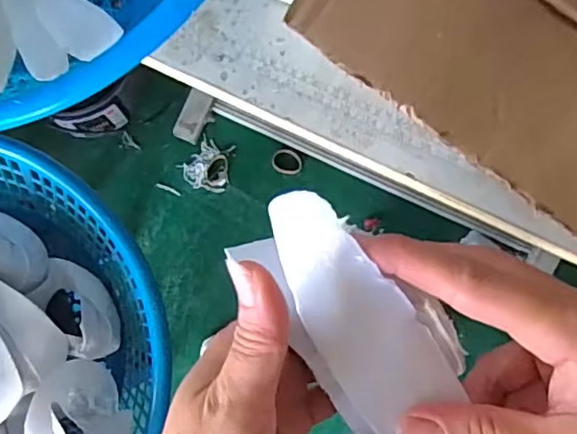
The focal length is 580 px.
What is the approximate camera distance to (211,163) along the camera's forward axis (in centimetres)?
121.0

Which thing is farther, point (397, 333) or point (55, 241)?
point (55, 241)

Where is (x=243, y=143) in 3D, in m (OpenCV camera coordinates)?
(-0.096, -0.147, 1.219)

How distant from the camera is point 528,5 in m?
0.45

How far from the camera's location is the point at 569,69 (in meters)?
0.46

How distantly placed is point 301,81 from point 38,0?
0.23 m

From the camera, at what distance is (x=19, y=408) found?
63.5cm

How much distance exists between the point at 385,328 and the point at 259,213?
100.2 cm

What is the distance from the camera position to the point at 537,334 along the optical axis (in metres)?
0.21

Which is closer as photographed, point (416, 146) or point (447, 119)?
point (447, 119)

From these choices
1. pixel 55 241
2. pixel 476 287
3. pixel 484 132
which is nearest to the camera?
pixel 476 287

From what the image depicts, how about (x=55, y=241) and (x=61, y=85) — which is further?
(x=55, y=241)

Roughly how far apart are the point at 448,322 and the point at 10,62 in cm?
40.5

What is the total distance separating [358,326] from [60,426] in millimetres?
485

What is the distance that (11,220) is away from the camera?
2.321ft

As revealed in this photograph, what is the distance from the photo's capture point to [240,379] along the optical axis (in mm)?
210

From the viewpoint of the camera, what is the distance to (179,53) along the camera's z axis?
1.736ft

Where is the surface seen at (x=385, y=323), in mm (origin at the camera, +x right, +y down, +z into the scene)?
(38, 43, 236)

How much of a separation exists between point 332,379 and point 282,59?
1.175 ft

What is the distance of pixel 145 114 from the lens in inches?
47.04

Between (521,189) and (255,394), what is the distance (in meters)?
0.31

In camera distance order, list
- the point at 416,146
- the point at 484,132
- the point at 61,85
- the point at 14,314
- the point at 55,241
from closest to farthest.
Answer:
1. the point at 61,85
2. the point at 484,132
3. the point at 416,146
4. the point at 14,314
5. the point at 55,241

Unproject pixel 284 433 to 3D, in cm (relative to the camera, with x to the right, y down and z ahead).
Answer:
(-0.2, 10.0, 26.3)
